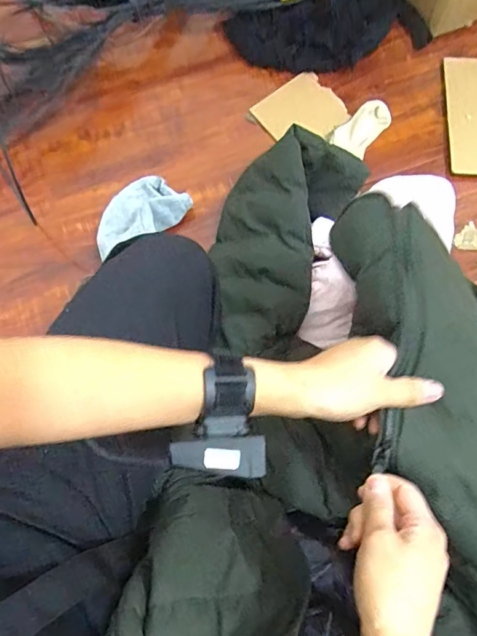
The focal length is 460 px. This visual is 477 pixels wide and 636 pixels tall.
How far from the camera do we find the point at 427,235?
39.8cm

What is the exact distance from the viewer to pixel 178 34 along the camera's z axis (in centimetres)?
86.4

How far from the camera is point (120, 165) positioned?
81.3 centimetres

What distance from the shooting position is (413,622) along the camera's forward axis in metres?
0.264

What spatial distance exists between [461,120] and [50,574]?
0.881 metres

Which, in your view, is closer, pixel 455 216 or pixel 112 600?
pixel 112 600

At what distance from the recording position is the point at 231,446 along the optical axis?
1.065ft

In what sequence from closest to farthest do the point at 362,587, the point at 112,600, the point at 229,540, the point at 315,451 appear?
the point at 362,587
the point at 112,600
the point at 229,540
the point at 315,451

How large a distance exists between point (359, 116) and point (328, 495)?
61.0 centimetres

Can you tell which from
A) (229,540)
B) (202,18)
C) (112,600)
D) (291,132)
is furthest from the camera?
(202,18)

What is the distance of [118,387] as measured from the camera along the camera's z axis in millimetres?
292

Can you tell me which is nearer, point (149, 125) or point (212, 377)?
point (212, 377)

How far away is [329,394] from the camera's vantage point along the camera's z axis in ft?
1.091

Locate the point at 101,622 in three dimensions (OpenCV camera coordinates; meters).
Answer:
(-0.099, 0.220, 0.320)

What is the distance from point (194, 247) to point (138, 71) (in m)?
0.492

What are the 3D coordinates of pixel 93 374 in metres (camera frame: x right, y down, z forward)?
(-0.090, 0.036, 0.288)

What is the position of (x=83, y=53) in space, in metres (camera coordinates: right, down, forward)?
(-0.265, -0.450, 0.841)

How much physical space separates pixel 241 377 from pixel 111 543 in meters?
0.215

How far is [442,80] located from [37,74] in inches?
27.57

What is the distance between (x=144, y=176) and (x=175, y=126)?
0.120 meters

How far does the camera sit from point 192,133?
2.682ft

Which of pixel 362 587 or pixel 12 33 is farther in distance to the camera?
pixel 12 33

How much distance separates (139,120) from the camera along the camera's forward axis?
821mm
